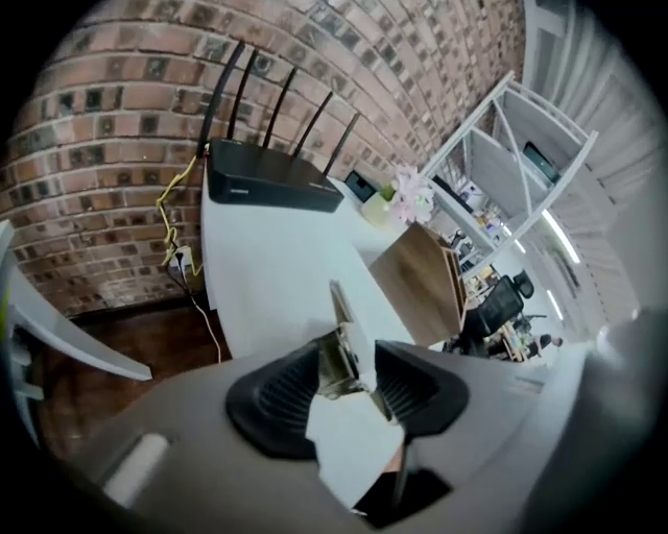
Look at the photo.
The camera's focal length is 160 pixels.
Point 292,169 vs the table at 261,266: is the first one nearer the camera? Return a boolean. false
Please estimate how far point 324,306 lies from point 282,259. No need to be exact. 7 centimetres
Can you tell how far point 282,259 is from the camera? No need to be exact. 17 centimetres
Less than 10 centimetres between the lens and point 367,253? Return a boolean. false
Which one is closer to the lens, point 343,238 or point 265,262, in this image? point 265,262
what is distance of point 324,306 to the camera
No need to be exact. 17 centimetres
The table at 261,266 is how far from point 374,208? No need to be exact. 36 centimetres
